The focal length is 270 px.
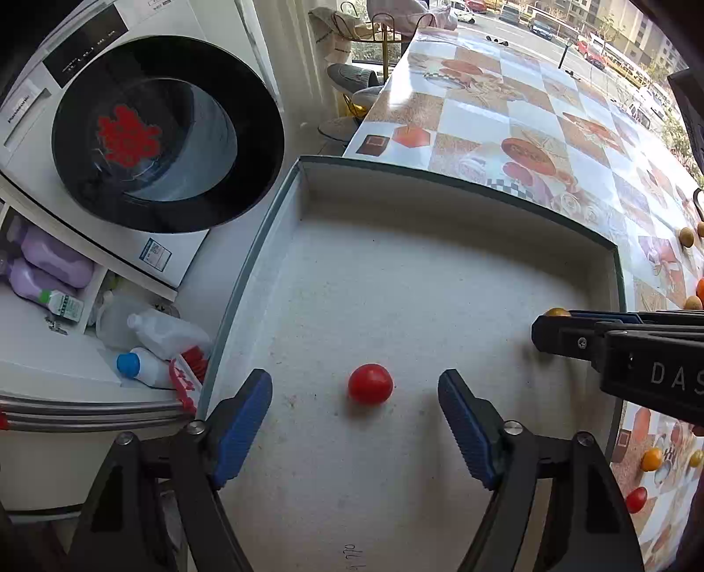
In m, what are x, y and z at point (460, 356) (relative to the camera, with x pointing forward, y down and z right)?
(0.131, 0.029, 0.054)

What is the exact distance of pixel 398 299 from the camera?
0.143 metres

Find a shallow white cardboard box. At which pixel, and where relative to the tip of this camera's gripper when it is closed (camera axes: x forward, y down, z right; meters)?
(440, 185), offset (0.006, -0.099, 0.048)

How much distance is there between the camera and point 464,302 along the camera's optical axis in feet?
0.456

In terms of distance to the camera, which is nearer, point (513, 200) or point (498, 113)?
point (513, 200)

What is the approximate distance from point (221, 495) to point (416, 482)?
113mm

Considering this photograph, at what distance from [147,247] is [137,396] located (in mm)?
393

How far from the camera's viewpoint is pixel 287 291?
0.150m

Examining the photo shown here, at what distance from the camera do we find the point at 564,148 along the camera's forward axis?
0.569 ft

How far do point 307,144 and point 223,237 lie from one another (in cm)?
48.3

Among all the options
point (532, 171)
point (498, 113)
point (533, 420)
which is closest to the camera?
point (533, 420)

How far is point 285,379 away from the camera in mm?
136

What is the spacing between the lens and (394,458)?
11.8 cm

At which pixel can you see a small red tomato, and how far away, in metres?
(369, 384), 0.118 metres

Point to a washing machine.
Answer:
(145, 131)

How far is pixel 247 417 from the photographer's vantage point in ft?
0.276

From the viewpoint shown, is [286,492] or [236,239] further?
[236,239]

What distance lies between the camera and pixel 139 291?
2.102 ft

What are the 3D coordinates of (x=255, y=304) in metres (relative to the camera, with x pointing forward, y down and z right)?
(0.137, 0.002, -0.052)

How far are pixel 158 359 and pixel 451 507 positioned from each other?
70.9cm
